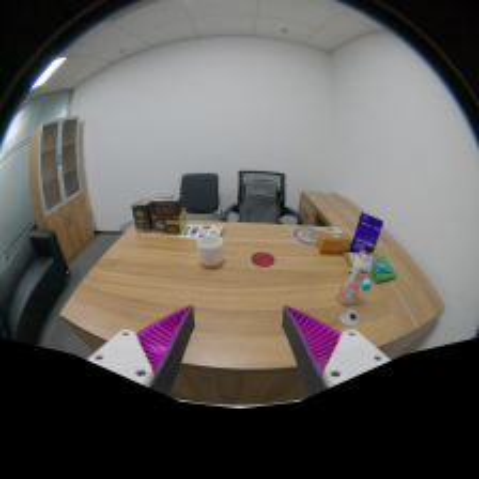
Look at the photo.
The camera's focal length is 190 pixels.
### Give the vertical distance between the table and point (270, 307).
0.000m

